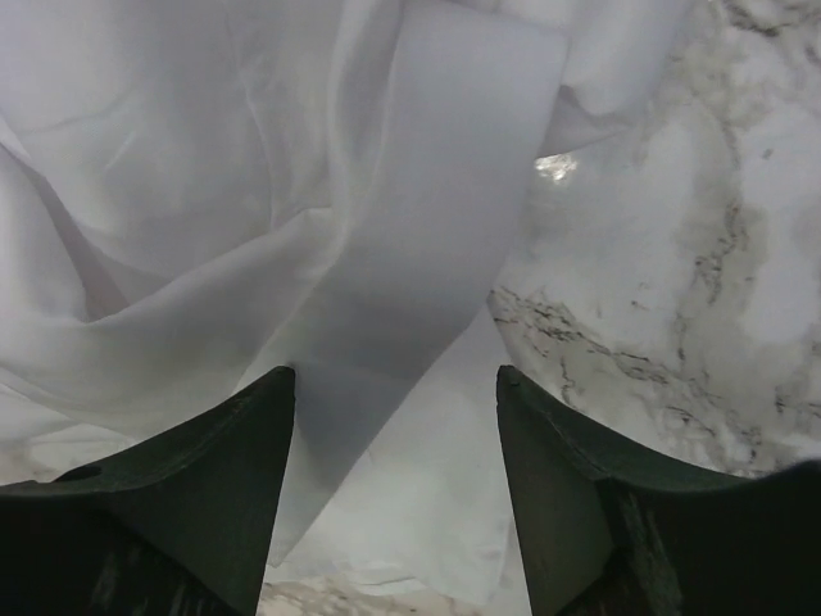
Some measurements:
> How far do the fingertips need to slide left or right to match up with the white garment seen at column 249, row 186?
Roughly 4.6 centimeters to the left for the white garment seen at column 249, row 186.
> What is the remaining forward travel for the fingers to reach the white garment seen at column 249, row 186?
Close to 5.3 centimeters.
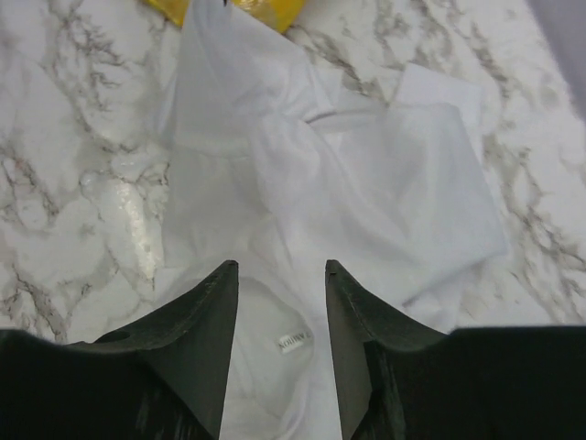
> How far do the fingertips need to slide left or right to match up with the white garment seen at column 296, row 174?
Roughly 0.8 centimeters to the right for the white garment seen at column 296, row 174.
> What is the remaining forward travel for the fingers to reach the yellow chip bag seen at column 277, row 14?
Close to 32.3 centimeters.
